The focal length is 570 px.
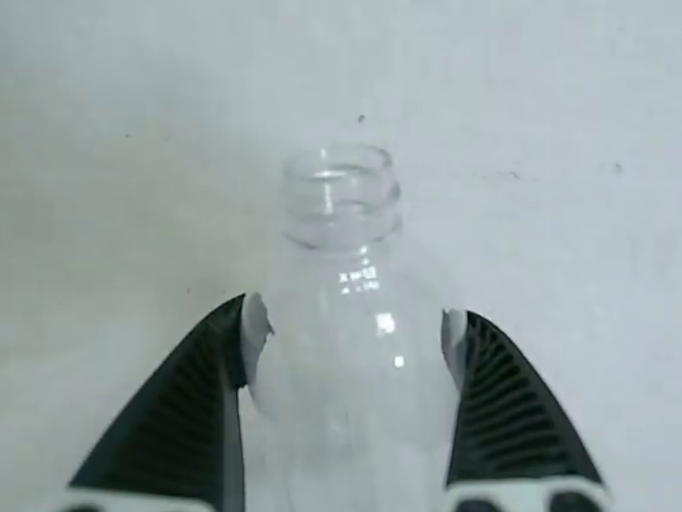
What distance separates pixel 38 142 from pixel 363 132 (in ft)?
0.28

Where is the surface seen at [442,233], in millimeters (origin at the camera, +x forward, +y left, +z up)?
(169, -30, 7)

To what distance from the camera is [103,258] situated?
16.2 centimetres

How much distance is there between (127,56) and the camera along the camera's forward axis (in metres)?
0.15

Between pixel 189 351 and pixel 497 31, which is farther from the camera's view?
pixel 497 31

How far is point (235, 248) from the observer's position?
0.17 m

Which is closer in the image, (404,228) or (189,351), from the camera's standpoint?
(189,351)

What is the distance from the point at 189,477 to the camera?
0.09m

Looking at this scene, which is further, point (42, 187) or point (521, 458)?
point (42, 187)

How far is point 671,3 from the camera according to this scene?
16.6 centimetres

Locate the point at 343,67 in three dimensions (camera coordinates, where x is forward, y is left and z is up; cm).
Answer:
(16.0, -0.1, 5.2)

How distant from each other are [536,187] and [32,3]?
14.6cm

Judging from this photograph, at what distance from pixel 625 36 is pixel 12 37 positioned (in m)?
0.17

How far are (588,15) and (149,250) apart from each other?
143mm

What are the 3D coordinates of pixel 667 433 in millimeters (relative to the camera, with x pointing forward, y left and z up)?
(188, -110, -60)

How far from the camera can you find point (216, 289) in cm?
16.6

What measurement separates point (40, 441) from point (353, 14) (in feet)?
0.49

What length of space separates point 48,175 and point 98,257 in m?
0.03

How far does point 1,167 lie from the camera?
6.13 inches

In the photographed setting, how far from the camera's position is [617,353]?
0.595 feet

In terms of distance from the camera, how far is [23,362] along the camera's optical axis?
16.4cm
